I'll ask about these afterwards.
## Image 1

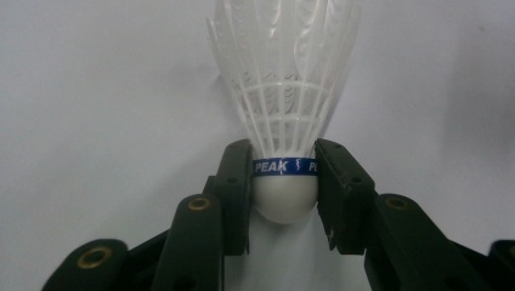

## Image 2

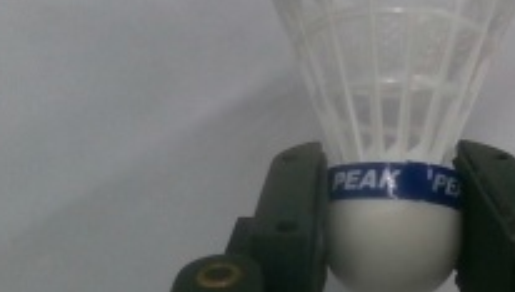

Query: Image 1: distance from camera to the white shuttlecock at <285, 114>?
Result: about 7.8 centimetres
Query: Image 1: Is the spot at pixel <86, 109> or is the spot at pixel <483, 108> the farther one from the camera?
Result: the spot at pixel <483, 108>
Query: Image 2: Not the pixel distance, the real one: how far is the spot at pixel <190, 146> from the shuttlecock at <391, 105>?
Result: about 8.2 centimetres
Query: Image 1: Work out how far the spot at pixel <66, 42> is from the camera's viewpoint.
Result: about 12.9 centimetres
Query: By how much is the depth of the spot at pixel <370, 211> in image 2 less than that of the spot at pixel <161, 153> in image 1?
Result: 3.7 centimetres
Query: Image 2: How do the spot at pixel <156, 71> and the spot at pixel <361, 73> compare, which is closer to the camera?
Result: the spot at pixel <361, 73>
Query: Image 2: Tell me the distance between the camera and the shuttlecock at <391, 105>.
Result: about 7.5 centimetres
